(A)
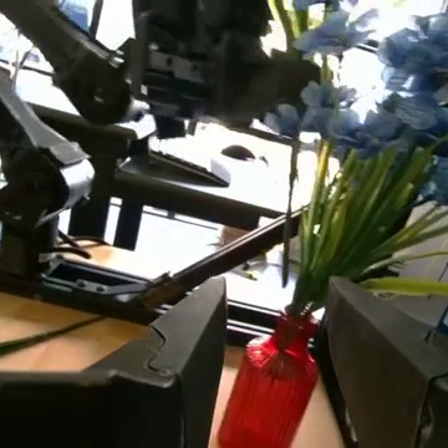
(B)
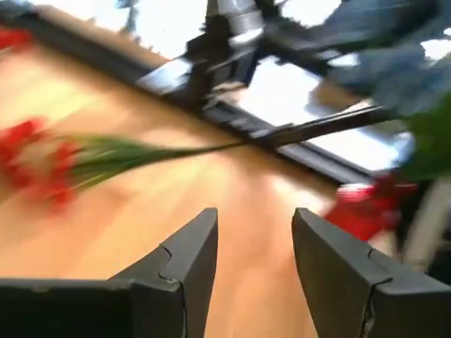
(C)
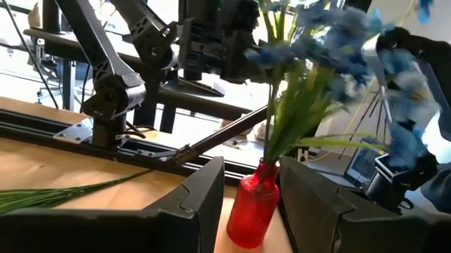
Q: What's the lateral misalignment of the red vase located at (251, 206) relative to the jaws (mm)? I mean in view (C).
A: 21 mm right
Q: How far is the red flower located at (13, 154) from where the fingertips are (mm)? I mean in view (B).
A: around 298 mm
